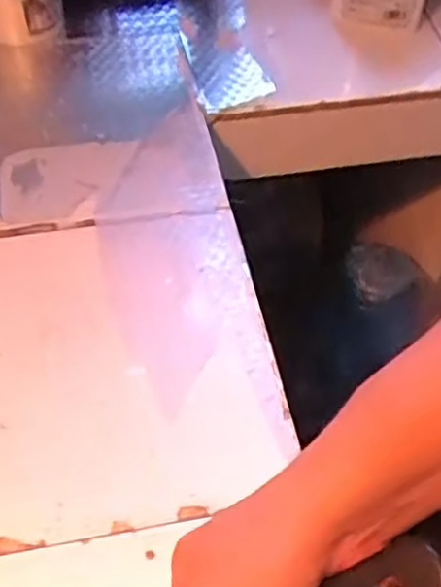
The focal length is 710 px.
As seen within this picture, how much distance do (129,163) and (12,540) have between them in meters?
0.327

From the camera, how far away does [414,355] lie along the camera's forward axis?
0.296 meters

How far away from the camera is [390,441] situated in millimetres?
278

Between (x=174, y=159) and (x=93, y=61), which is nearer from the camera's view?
(x=174, y=159)

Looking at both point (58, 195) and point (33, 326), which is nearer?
point (33, 326)

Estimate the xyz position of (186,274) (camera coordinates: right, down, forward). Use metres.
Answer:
(-0.025, -0.013, 0.531)

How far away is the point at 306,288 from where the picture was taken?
1048mm

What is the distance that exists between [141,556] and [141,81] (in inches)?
17.48

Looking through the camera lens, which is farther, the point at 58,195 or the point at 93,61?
the point at 93,61

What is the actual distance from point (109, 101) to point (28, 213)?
148 mm

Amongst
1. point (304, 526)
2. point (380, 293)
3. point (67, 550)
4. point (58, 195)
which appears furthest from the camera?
point (380, 293)

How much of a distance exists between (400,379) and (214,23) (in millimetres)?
540

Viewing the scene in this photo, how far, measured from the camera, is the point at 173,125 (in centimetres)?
64.7

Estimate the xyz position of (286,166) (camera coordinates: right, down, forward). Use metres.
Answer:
(0.063, -0.120, 0.697)

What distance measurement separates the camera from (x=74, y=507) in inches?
16.33

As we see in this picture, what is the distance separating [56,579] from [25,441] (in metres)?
0.093

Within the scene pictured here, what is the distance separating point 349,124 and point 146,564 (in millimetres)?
445

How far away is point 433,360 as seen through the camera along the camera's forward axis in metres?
0.288

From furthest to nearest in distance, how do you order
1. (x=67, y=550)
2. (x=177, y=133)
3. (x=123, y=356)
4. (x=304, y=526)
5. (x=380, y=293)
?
(x=380, y=293), (x=177, y=133), (x=123, y=356), (x=67, y=550), (x=304, y=526)

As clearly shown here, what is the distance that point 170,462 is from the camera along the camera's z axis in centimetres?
43.9

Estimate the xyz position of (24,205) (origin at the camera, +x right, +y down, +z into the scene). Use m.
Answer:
(-0.152, -0.067, 0.566)

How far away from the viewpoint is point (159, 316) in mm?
511

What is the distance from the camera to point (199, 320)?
506 millimetres
